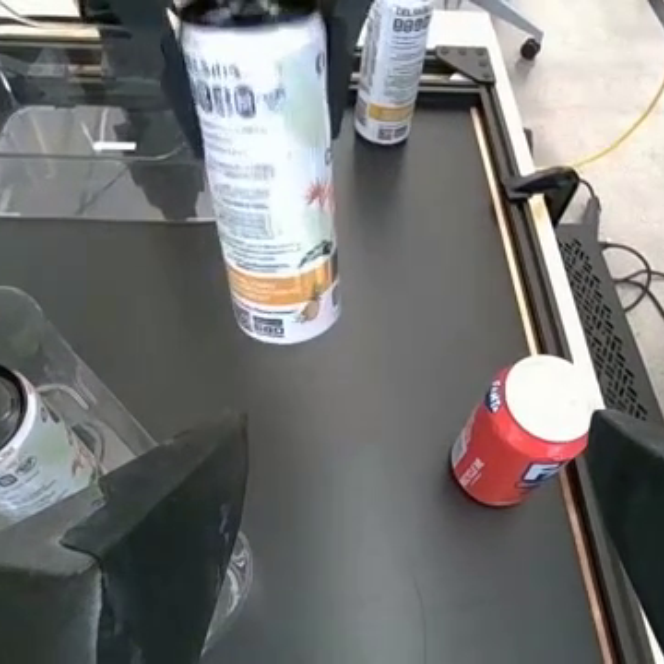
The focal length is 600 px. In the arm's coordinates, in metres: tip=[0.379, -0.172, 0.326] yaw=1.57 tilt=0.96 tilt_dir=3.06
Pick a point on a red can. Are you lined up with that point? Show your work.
Red can: at (526, 430)
Spot straight below the gripper: (317, 648)
Error right in the picture ≈ 0.106 m
Error up in the picture ≈ 0.097 m
Picture right, in the arm's axes = (cos(yaw), sin(yaw)) = (cos(1.57), sin(1.57)) = (0.001, 1.000)
Picture up, in the arm's axes = (-sin(yaw), cos(yaw)) = (-1.000, 0.001)
Move = error right · picture right + error up · picture up = 0.106 · (0.001, 1.000) + 0.097 · (-1.000, 0.001) = (-0.097, 0.106) m
New position = tip + move = (0.379, -0.172) + (-0.097, 0.106) = (0.282, -0.066) m
Length of the move = √((-0.097)² + 0.106²) = 0.144 m
Lined up (within 0.02 m)? 0.144 ≥ 0.02, so no
